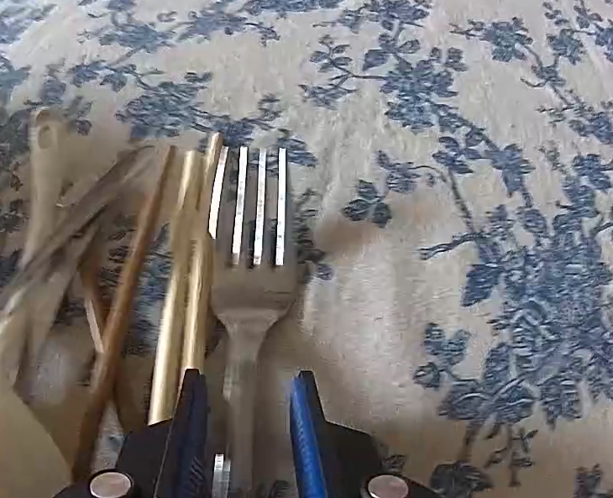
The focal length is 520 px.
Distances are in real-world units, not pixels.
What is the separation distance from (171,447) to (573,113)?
0.219 m

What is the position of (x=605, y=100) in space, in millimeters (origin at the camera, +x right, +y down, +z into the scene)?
(152, -74, 222)

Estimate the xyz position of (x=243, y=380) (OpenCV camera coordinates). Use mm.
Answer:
(-17, 36, 138)

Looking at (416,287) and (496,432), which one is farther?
(416,287)

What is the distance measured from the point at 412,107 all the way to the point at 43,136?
0.154 meters

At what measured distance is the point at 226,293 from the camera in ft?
0.498

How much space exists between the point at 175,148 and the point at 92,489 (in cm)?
14.0

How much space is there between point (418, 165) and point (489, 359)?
0.253 ft

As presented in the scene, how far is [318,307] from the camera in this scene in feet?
0.501

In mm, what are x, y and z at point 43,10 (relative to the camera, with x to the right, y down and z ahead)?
(-152, -144, 255)

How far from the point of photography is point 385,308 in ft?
0.504

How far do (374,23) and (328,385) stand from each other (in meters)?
0.184

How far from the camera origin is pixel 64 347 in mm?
141

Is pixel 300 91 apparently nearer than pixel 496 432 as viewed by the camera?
No

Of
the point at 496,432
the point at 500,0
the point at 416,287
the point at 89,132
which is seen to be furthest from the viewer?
the point at 500,0

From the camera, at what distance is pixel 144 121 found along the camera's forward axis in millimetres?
197

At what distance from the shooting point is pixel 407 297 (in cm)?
15.6

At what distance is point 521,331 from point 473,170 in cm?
6.6

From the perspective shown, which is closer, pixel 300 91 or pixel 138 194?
pixel 138 194

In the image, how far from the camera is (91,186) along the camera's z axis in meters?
0.176

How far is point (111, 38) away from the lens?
23.3 cm

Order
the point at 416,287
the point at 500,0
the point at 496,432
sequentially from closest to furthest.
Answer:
the point at 496,432 < the point at 416,287 < the point at 500,0

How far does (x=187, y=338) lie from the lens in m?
0.141
